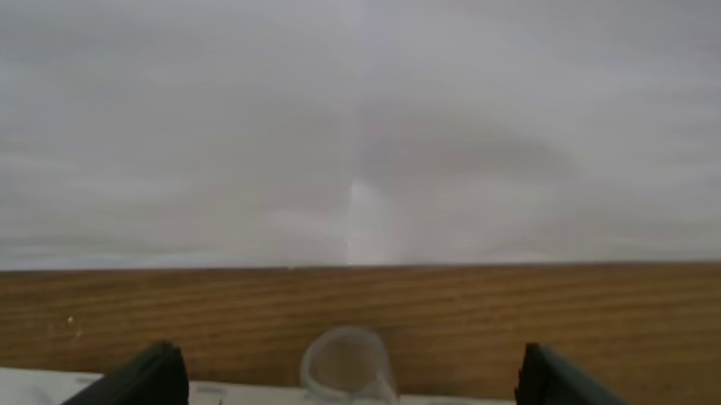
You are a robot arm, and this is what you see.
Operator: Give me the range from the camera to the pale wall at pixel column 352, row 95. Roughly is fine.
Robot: 232 mm
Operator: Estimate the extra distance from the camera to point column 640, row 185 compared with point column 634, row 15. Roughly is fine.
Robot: 54 mm
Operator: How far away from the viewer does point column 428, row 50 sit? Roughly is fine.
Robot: 221 mm
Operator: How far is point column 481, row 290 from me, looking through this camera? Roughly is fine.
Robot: 280 mm
